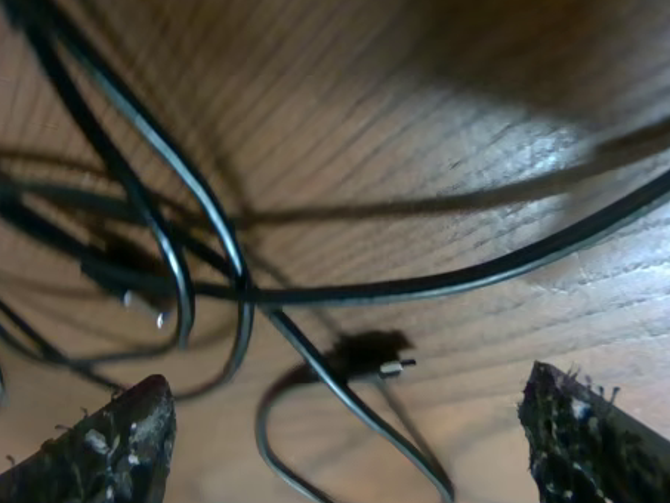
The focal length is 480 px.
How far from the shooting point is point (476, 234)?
0.340 feet

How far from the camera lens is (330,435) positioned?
191mm

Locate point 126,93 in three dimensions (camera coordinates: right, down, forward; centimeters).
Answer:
(-4.8, -3.7, 11.1)

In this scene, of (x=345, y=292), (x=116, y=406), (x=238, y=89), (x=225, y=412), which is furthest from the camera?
(x=225, y=412)

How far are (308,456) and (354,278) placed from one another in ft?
0.394

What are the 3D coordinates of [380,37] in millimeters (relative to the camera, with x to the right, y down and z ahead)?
(8, -38, 84)

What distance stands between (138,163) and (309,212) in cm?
4.9

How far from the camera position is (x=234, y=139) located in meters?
0.110

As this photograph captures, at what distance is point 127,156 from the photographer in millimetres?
126

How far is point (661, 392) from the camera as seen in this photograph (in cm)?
11.5

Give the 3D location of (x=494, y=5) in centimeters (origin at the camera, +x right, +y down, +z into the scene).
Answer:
(2.5, -3.9, 7.4)

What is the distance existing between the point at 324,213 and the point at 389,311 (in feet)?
0.111

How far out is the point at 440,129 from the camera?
0.091 meters

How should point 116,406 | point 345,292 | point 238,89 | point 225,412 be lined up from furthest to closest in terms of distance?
point 225,412, point 345,292, point 238,89, point 116,406

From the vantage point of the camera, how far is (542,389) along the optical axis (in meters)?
0.091

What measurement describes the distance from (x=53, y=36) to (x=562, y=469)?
5.39 inches

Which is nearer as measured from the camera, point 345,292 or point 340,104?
point 340,104

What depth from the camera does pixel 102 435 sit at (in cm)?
7.2

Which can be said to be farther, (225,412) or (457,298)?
(225,412)

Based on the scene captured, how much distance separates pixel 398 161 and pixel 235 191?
4.4 cm

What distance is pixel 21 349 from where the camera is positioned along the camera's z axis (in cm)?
25.3

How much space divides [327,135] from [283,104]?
1.1cm

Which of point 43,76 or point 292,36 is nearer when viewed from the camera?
point 292,36
